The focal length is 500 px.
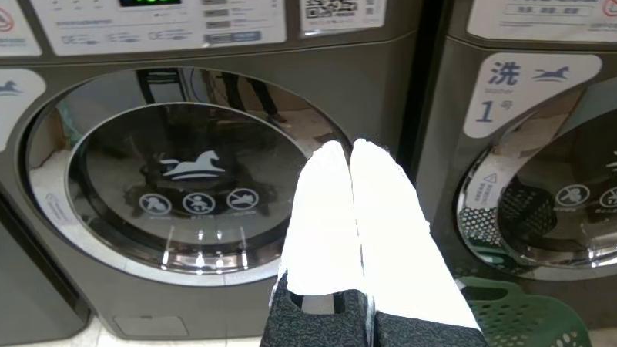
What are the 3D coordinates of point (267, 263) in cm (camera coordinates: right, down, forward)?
(-8.1, 17.6, 99.3)

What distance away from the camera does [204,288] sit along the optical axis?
3.510 feet

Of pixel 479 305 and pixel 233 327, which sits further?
pixel 233 327

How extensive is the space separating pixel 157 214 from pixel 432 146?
48.8 cm

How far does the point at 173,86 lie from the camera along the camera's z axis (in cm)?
67.6

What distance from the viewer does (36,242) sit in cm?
105.3

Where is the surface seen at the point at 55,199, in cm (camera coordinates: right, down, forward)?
(-42.1, 4.3, 83.4)

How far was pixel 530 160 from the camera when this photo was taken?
31.20 inches

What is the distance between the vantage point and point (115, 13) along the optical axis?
0.577 meters

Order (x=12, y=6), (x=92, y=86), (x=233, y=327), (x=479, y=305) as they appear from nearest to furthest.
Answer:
(x=12, y=6), (x=92, y=86), (x=479, y=305), (x=233, y=327)

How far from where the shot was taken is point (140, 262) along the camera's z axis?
96.1 centimetres

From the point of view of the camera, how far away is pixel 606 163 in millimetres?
804

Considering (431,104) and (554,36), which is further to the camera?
(431,104)

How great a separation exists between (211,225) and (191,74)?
34.8 cm

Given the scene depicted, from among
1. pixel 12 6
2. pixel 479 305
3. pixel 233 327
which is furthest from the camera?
pixel 233 327

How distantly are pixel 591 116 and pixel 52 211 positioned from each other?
863mm

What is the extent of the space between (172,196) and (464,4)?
0.542m

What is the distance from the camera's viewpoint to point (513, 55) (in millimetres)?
638

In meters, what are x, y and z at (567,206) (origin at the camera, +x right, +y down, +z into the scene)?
(0.453, 0.057, 0.885)

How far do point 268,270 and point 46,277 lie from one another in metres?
0.507

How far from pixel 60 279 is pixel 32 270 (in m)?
0.099

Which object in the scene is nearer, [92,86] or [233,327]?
[92,86]

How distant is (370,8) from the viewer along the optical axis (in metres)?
0.609
